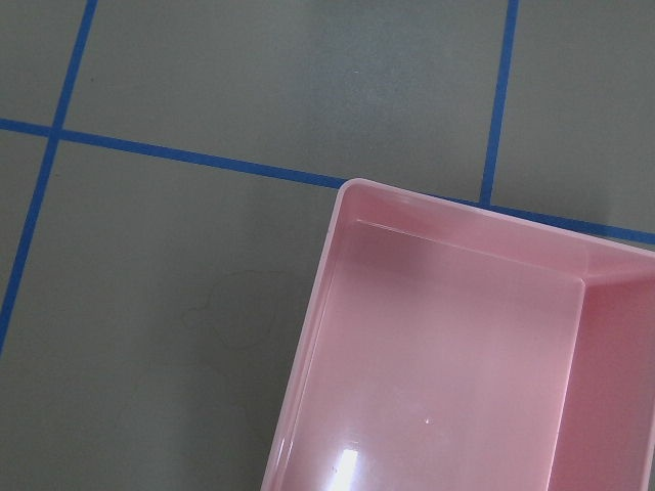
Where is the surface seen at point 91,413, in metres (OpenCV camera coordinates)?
(-0.206, 0.148, 0.411)

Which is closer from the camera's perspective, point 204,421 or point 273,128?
point 204,421

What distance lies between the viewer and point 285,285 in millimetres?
425

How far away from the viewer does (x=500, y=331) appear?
0.419 metres

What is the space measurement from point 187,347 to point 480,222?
269 mm

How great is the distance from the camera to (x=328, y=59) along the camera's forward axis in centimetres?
45.0

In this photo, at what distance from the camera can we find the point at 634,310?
1.174ft

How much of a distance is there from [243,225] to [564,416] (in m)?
0.328

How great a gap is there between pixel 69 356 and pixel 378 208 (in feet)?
0.985

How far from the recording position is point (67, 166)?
437mm

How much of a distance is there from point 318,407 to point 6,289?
0.978 feet

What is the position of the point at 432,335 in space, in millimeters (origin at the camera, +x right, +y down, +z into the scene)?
(92, 81, 419)

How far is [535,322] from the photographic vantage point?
0.421m

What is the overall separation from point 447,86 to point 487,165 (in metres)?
0.084

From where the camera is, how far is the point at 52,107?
44.3 centimetres

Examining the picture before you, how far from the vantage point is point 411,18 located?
0.456 meters

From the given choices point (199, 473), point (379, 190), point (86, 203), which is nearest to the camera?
point (379, 190)

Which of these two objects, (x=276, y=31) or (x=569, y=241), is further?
(x=276, y=31)

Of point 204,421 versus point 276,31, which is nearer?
point 204,421

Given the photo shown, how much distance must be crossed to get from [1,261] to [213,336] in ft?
0.671

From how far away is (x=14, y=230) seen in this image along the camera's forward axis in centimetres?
42.9

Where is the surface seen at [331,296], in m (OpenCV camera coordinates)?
(0.002, 0.047, 0.422)

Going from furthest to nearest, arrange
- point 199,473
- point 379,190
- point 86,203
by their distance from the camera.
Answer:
point 86,203 → point 199,473 → point 379,190
